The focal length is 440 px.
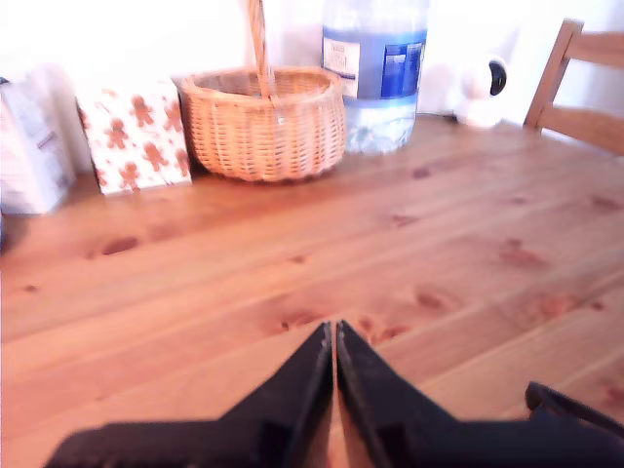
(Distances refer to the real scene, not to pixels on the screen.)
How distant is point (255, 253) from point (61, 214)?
9.88 inches

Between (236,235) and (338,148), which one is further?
(338,148)

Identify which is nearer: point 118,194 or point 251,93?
point 118,194

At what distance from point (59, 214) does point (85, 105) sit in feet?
0.431

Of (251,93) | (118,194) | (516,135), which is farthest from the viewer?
(516,135)

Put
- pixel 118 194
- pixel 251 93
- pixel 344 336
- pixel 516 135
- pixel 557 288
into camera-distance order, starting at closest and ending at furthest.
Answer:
pixel 344 336 < pixel 557 288 < pixel 118 194 < pixel 251 93 < pixel 516 135

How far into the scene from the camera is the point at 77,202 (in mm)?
552

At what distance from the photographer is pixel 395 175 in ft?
2.077

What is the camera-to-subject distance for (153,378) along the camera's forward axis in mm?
323

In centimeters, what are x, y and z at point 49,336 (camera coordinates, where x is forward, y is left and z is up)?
(35.8, 21.7, -7.9)

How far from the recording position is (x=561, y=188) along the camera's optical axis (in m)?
0.600

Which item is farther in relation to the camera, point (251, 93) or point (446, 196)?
point (251, 93)

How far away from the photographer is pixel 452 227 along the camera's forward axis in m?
0.511

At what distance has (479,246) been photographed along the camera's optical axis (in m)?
0.479

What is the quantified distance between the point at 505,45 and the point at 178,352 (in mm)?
841

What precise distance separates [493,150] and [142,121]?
531mm

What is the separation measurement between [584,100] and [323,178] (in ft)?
2.129

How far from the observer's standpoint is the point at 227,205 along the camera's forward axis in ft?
1.811

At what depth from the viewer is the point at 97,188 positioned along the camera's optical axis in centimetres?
58.5

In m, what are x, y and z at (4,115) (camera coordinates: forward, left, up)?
(0.456, 0.325, 0.128)

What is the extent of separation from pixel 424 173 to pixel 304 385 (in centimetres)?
58.4

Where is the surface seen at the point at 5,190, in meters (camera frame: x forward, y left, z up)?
(0.503, 0.356, 0.055)

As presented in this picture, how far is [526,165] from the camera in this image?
66.9cm
